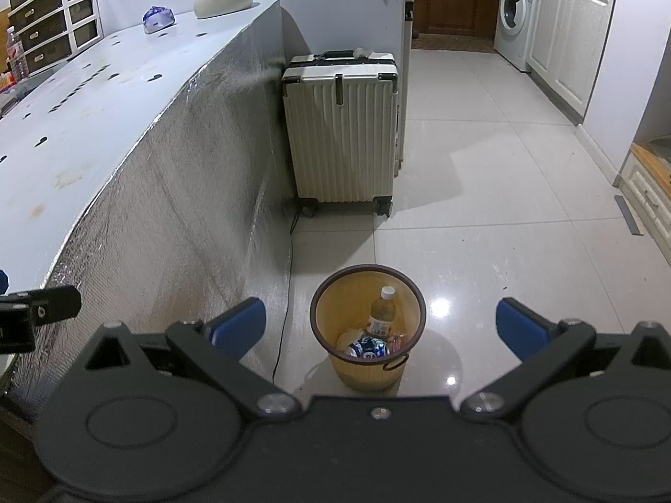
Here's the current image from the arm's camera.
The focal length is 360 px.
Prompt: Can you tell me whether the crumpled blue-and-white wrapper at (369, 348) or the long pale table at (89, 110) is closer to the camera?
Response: long pale table

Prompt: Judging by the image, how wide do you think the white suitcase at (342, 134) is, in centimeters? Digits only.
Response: 34.6

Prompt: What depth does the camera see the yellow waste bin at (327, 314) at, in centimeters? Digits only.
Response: 81.2

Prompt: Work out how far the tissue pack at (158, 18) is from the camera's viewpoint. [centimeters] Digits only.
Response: 75.4

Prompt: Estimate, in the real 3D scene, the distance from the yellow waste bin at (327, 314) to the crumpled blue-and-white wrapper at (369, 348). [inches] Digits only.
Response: 5.0

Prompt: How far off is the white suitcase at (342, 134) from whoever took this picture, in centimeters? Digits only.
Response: 108.5

